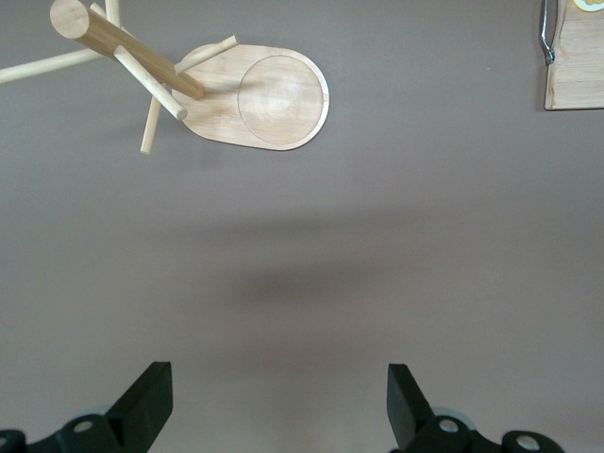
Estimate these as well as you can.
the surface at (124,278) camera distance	55.7 cm.
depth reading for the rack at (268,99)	50.2 cm.
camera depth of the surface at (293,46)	49.0 cm.
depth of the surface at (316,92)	50.1 cm.
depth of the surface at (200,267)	55.5 cm.
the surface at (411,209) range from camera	54.0 cm.
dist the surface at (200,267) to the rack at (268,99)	26.5 cm.
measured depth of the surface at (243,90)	49.8 cm.
